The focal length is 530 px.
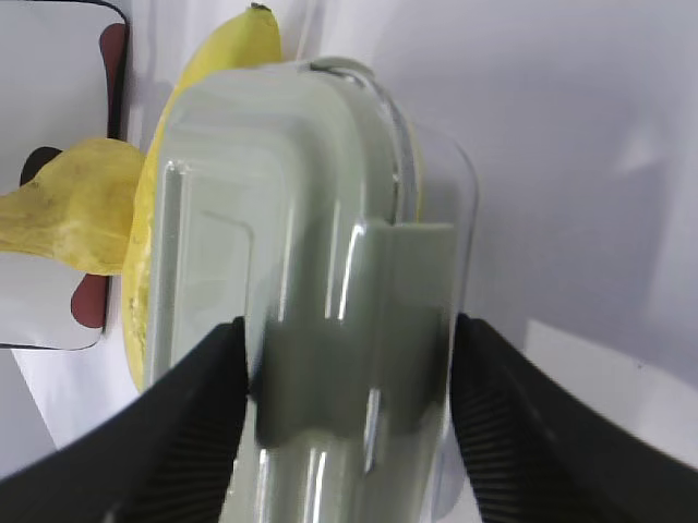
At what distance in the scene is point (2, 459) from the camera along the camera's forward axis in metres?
1.193

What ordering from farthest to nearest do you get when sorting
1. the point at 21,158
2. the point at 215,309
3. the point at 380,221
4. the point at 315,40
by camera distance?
the point at 21,158
the point at 315,40
the point at 215,309
the point at 380,221

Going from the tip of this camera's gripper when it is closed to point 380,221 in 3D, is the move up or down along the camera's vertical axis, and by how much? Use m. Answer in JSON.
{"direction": "up", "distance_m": 0.029}

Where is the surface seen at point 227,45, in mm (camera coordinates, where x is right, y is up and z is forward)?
(-45, 72, 197)

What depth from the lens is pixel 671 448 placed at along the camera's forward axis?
114 mm

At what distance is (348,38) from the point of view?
7.45 inches

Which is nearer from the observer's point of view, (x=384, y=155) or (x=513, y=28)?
(x=384, y=155)

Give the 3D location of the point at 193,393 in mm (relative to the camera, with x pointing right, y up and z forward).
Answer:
(-25, -24, 86)

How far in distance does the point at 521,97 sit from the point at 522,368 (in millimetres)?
76

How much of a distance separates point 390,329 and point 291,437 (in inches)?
1.21

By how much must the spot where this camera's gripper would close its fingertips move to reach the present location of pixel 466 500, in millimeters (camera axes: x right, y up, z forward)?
(34, -48, 32)

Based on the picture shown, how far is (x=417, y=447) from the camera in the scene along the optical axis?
0.377ft

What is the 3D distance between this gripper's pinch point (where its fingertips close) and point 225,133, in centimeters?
6.0

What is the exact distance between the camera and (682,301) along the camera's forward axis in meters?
0.112

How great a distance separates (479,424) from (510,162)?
0.233 ft

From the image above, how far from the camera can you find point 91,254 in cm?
27.5

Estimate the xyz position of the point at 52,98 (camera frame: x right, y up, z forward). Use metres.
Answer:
(-0.177, 0.085, 0.320)

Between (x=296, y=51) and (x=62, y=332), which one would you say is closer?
(x=296, y=51)

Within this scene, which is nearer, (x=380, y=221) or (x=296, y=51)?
(x=380, y=221)

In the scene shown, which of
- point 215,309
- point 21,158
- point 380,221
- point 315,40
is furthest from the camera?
point 21,158

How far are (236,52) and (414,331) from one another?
13.6 cm

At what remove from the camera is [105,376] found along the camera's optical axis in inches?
15.71

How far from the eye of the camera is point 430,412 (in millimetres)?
116

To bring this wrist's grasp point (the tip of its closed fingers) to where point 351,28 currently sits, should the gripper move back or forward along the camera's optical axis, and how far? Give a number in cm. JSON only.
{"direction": "forward", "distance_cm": 6.6}

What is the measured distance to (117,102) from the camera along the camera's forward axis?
1.159ft

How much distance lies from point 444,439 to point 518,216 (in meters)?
0.070
